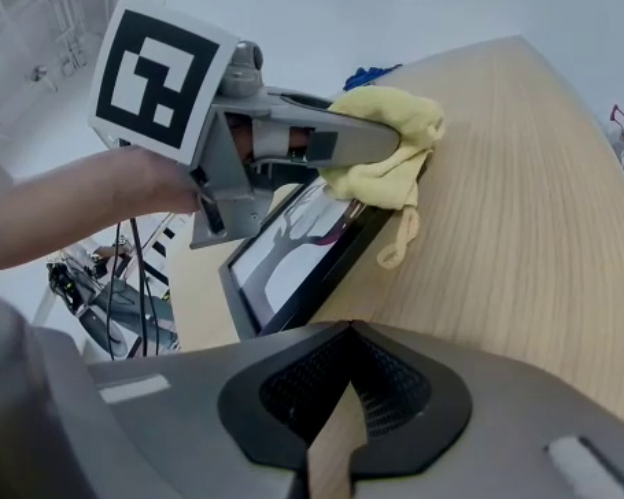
1. What's the depth of the yellow cloth @ (417, 121) in this frame (inches)? Roughly is fine. Digits only.
4
2. Farther one, the point at (468, 77) or the point at (521, 295)?
point at (468, 77)
3. In terms of distance from the camera, by what margin does the point at (388, 45) exceed the point at (538, 285) (inches)? Roughly is fine. Digits only.
18
